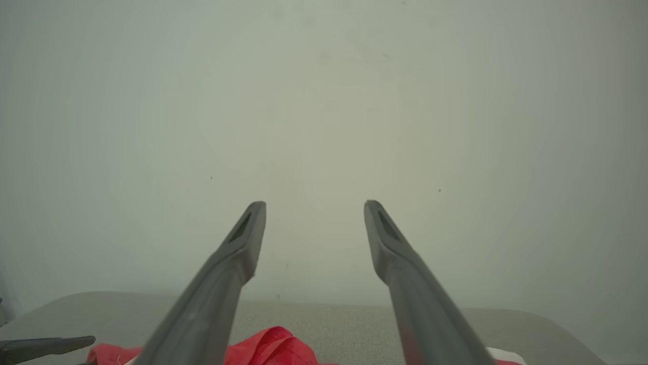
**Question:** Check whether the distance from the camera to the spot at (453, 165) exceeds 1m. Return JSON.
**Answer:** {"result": false}

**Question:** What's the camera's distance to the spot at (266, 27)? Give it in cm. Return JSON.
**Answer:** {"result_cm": 55.1}

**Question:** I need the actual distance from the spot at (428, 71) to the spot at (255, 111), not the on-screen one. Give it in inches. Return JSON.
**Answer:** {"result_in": 15.7}

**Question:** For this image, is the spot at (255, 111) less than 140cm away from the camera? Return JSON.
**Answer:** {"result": true}

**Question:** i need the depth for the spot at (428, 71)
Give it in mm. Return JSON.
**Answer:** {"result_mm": 530}

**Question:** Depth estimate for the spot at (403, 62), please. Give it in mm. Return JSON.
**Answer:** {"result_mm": 533}

